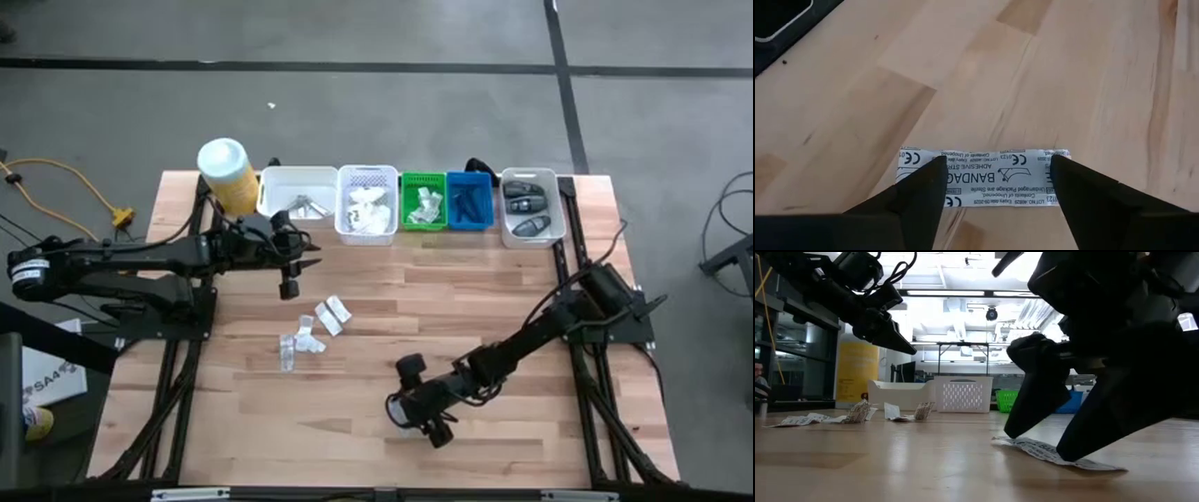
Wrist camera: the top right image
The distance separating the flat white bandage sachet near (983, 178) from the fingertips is 13 mm.
